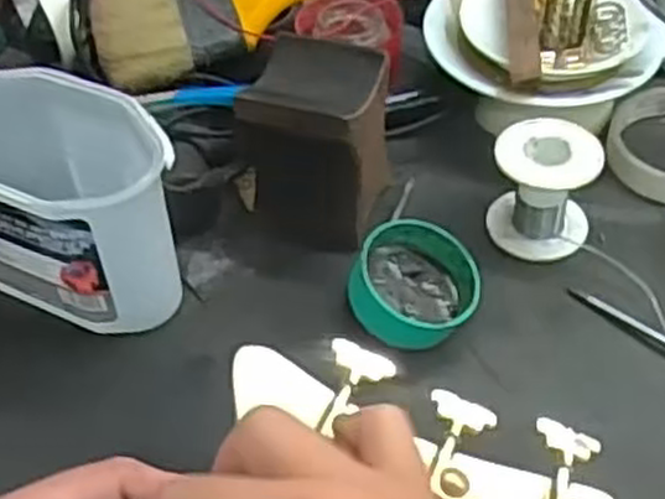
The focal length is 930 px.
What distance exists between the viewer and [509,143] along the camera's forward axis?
48.5 cm

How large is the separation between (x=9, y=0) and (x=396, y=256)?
360 millimetres

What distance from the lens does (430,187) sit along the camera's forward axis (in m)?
0.537

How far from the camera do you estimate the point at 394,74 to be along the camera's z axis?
581 mm

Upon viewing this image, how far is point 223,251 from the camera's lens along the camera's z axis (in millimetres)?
510

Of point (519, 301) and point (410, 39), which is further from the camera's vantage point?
point (410, 39)

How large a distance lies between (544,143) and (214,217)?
0.183 metres

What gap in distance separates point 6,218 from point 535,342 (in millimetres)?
260

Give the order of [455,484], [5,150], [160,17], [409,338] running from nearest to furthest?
[455,484]
[409,338]
[5,150]
[160,17]

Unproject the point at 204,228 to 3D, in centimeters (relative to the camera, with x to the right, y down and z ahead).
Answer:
(-7.1, -1.2, 51.6)

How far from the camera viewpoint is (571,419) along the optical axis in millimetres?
424

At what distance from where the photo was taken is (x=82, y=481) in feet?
1.129

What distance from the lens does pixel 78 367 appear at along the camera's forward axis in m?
0.477

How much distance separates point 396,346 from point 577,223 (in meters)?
0.138

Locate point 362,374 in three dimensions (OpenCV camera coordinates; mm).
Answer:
(12, 51, 378)

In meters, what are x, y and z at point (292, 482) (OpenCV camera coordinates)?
(-0.012, 0.068, 0.272)

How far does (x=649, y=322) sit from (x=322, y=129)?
188 mm

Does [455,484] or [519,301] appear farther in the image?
[519,301]

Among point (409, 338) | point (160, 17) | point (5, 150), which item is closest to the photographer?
point (409, 338)

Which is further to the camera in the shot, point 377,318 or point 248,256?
point 248,256

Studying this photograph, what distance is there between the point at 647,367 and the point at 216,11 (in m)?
0.325

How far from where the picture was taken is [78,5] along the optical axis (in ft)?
1.905

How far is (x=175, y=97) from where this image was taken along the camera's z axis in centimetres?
53.2
